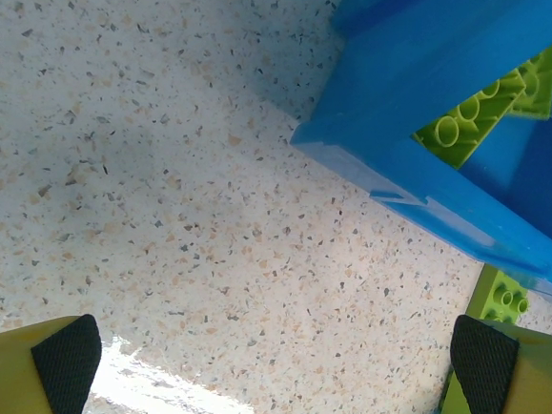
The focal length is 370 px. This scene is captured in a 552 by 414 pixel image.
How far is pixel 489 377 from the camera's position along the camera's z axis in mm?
80

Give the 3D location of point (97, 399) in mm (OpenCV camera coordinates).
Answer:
(-68, 74, 141)

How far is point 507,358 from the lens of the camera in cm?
7.4

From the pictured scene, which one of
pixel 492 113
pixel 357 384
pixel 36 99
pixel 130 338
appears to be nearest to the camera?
pixel 36 99

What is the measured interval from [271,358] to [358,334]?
4.8cm

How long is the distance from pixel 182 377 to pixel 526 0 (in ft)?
0.531

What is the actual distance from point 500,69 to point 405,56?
39 millimetres

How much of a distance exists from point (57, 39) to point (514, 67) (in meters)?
0.133

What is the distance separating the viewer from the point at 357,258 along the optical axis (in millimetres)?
181

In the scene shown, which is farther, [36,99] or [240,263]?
[240,263]

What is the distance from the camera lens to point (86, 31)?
12.3cm

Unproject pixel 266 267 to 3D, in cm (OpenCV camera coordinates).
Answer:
(-0.4, 2.6, 16.2)

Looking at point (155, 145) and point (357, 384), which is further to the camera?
point (357, 384)

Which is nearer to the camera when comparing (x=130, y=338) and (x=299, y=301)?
(x=130, y=338)

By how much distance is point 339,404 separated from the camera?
0.189 m

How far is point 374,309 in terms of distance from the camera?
18.9 centimetres

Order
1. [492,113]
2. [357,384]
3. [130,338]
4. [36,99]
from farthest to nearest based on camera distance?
[357,384] → [492,113] → [130,338] → [36,99]

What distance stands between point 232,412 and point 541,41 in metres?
0.170

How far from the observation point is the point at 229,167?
0.150 metres

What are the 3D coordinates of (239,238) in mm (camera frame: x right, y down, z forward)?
(-15, 13, 155)

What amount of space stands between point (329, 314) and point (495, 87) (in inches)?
5.08

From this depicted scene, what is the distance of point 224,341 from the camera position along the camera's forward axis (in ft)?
0.521

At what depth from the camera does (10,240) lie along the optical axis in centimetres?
12.3
